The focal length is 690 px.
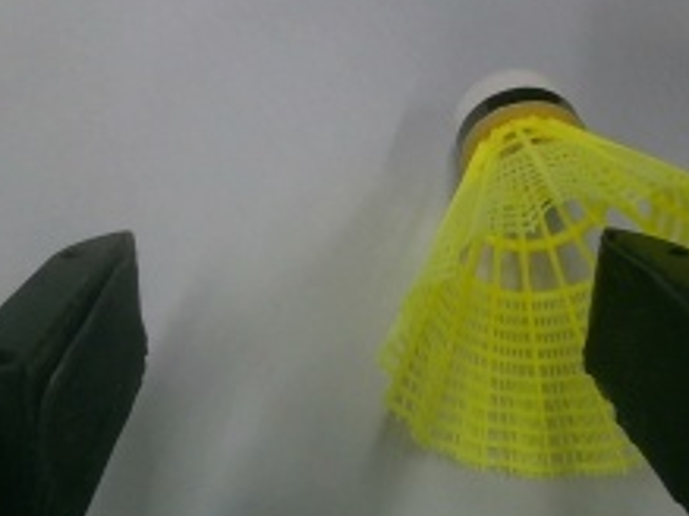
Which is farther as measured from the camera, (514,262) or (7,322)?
(514,262)

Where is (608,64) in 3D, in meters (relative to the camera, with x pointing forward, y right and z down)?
(0.199, 0.076, -0.056)

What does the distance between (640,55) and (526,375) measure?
12.2 centimetres

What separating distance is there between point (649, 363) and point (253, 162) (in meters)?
0.094

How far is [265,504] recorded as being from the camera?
11.5 centimetres

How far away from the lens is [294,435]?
0.122 meters

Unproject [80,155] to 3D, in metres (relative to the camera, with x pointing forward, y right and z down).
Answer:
(0.141, -0.056, -0.022)

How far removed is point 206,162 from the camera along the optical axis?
148mm

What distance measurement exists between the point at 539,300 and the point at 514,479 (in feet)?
0.116

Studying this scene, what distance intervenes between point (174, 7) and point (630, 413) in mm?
142

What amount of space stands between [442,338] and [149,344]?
54 mm

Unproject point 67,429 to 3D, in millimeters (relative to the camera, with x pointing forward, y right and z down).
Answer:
(70, -29, 18)

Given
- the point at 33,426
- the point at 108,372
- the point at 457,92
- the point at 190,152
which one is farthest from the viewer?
the point at 457,92

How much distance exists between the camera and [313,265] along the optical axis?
0.141 m

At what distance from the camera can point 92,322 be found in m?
0.077

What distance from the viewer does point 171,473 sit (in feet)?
0.373

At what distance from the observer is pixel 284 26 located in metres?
0.177

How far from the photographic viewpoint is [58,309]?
73 mm

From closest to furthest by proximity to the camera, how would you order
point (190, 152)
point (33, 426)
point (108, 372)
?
point (33, 426) → point (108, 372) → point (190, 152)

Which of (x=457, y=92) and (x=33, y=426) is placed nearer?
(x=33, y=426)

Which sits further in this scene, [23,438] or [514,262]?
[514,262]

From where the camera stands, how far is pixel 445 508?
12.2 centimetres
